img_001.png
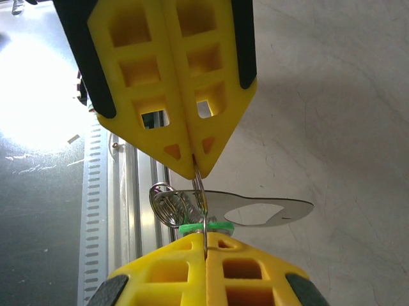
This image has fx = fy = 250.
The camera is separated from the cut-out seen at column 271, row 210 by 13.7in.
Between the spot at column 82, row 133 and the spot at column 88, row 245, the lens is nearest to the spot at column 88, row 245.
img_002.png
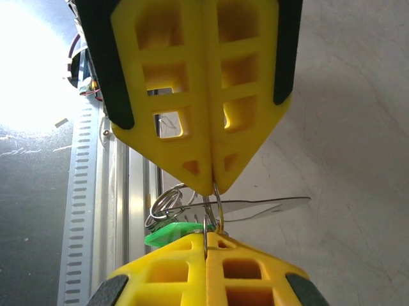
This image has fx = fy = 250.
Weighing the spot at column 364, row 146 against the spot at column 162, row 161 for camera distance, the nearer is the spot at column 162, row 161.
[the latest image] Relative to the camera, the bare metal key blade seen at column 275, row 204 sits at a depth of 13.7in.
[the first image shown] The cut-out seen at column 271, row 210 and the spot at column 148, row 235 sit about 6.9in from each other.
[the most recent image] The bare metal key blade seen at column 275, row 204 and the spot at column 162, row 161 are 12.1in apart.
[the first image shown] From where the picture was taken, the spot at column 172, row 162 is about 3.3in away.
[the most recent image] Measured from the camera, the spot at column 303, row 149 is 14.7in away.
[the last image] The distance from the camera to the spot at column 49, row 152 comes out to 14.9in.
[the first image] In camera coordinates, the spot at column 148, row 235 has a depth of 13.8in.
